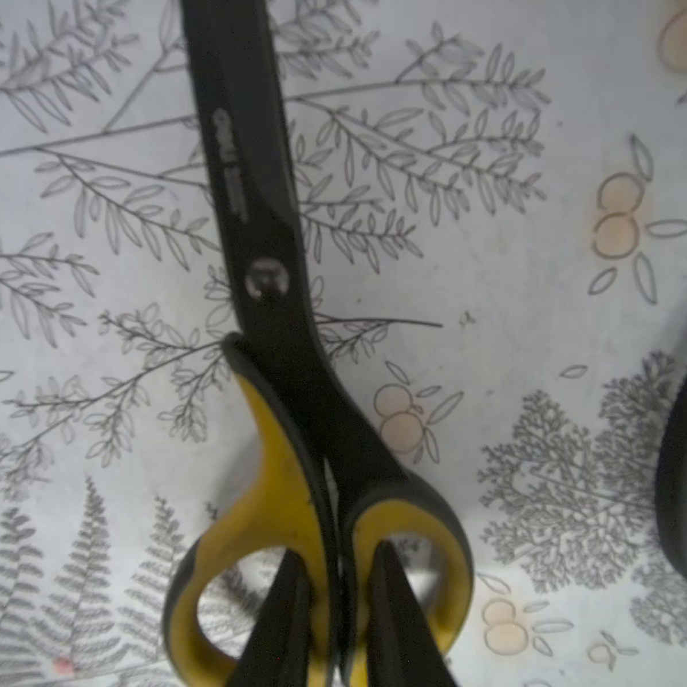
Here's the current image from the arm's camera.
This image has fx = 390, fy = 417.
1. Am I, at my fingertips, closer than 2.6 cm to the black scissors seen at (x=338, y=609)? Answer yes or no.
Yes.
